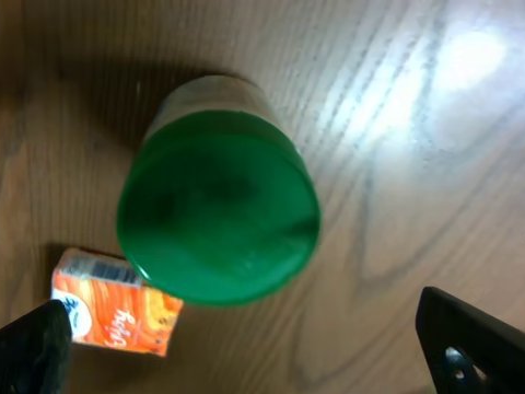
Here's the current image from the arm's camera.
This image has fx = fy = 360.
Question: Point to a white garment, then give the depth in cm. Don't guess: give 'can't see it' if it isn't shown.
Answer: can't see it

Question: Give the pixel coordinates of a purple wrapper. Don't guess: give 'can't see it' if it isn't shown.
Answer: can't see it

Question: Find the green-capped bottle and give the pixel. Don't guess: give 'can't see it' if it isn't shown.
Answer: 217,213

